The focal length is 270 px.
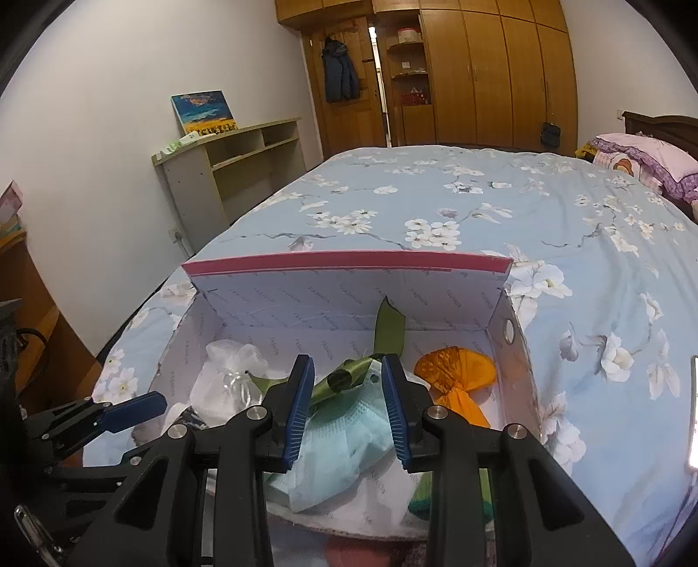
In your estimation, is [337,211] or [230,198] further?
[230,198]

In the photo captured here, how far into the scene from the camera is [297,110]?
96.64 inches

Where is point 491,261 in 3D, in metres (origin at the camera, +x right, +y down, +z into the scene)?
(0.093, -0.020, 0.158)

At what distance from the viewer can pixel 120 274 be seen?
99.8cm

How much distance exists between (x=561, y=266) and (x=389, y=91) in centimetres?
314.5

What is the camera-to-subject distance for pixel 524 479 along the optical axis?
45 mm

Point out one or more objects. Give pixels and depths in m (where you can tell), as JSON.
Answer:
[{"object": "blue floral cover", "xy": [567, 227], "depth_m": 0.363}, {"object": "light blue cloth", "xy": [345, 432], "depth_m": 0.152}, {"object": "green ribbon", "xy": [388, 332], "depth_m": 0.213}, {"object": "orange pouch", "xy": [454, 380], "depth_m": 0.172}, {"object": "white mesh bag", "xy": [227, 380]}]

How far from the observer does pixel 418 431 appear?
71 mm

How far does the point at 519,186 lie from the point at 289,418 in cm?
74.3

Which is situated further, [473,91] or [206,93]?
[473,91]

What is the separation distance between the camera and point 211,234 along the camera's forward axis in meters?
1.341

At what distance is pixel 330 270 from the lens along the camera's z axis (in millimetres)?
196

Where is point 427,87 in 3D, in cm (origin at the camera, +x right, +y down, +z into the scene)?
(86.0, -226.5, 223.7)

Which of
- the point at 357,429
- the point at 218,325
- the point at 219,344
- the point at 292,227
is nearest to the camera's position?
the point at 357,429

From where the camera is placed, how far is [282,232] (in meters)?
0.456

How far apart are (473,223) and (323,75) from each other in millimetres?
3333

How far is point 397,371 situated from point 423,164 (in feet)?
2.774

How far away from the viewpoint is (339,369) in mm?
158
